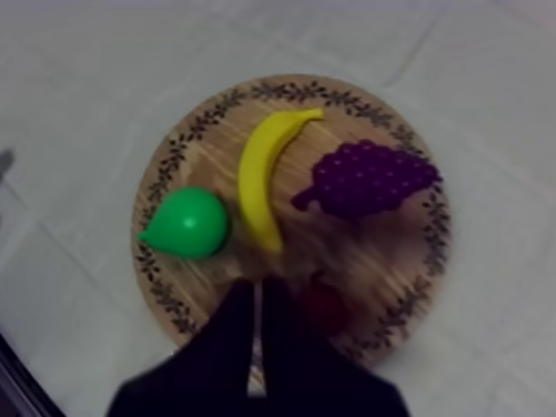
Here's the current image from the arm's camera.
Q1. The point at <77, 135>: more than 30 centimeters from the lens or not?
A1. Yes.

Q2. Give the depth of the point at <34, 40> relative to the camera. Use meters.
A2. I'd say 0.524 meters.

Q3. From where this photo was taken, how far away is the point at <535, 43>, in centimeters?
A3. 41.7 centimeters or so.

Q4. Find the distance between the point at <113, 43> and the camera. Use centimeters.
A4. The point at <113, 43> sits about 49.4 centimeters away.

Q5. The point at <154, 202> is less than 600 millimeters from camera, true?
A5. Yes.

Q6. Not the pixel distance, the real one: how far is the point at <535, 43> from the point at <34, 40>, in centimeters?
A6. About 67.0 centimeters.

